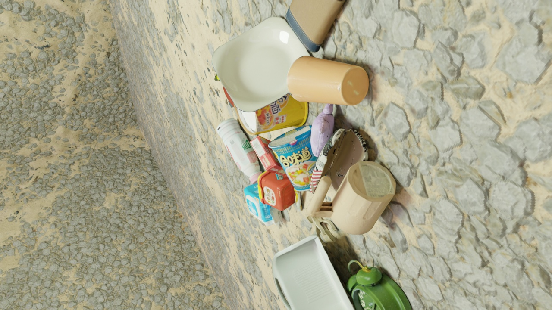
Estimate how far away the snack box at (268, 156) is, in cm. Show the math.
Edge pixels: (257, 135), (279, 174)
Physical size ≈ 9.7 cm
Apparent size = √((279 − 257)² + (174 − 135)²) = 45 px
Focal length ≈ 400 px
Depth = focal length × physical size ÷ apparent size = 400 × 9.7 ÷ 45 = 86.2 cm
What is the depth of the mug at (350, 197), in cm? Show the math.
Edge pixels: (371, 161), (339, 230)
Physical size ≈ 12.5 cm
Apparent size = √((371 − 339)² + (230 − 161)²) = 76 px
Depth = focal length × physical size ÷ apparent size = 400 × 12.5 ÷ 76 = 65.8 cm
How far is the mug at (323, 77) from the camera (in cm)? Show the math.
Edge pixels: (286, 77), (369, 84)
Physical size ≈ 13.1 cm
Apparent size = √((369 − 286)² + (84 − 77)²) = 83 px
Depth = focal length × physical size ÷ apparent size = 400 × 13.1 ÷ 83 = 63.1 cm
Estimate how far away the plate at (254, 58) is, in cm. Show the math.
Edge pixels: (224, 87), (301, 41)
Physical size ≈ 16.5 cm
Apparent size = √((301 − 224)² + (87 − 41)²) = 90 px
Depth = focal length × physical size ÷ apparent size = 400 × 16.5 ÷ 90 = 73.3 cm
